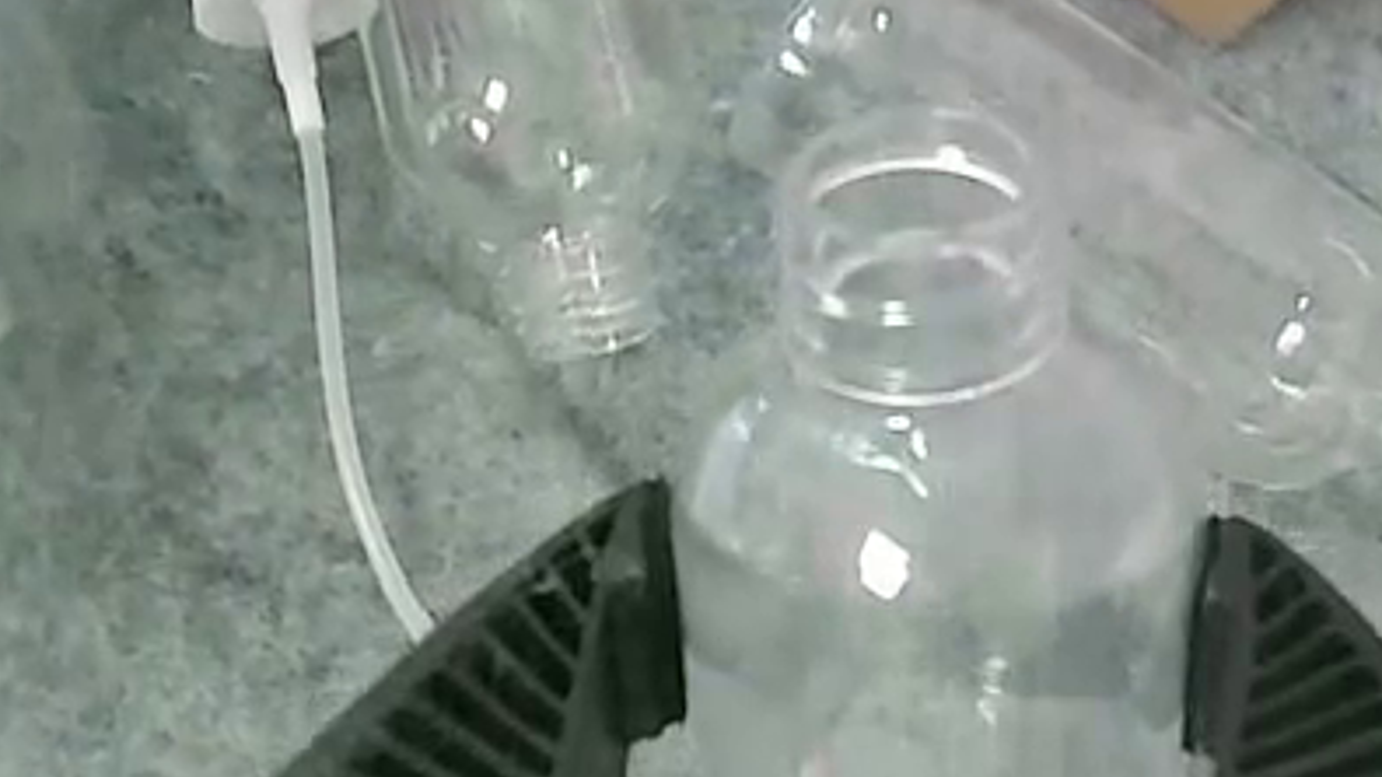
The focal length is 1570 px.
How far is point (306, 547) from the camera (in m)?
0.213
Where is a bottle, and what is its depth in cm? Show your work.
Location: (1016, 670)
Opposite edges: (687, 624), (1184, 624)
Span in pixels = 1184 - 687 = 497 px
True span ≈ 4.1 cm
Distance from the camera = focal length * true span / span in pixels = 1570 * 4.1 / 497 = 13.0 cm
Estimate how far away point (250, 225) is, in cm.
22.0
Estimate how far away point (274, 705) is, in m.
0.209
